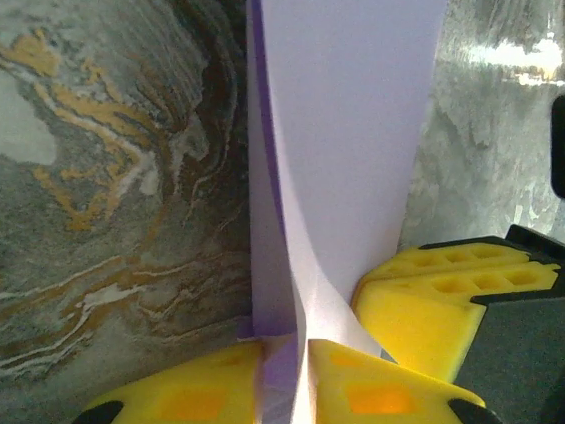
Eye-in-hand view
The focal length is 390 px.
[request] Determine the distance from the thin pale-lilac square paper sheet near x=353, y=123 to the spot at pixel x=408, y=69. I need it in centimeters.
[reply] Close to 3.3 centimeters.
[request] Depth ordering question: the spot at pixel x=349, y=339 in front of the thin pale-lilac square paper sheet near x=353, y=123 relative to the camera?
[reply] No.
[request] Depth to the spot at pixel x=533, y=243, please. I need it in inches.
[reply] Approximately 6.6 inches.
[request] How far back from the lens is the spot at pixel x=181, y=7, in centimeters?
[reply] I'd say 6.6 centimeters.
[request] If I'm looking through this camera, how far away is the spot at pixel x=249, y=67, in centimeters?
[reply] 8.0 centimeters.
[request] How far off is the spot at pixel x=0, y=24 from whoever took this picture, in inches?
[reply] Roughly 1.9 inches from the viewpoint.
